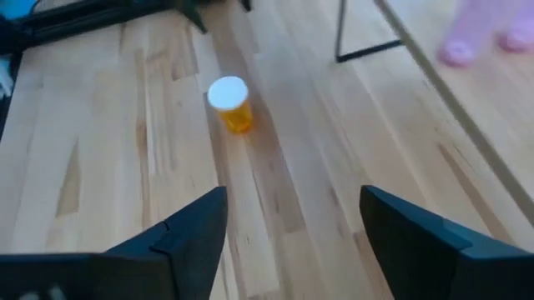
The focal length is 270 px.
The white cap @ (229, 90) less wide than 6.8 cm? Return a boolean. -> true
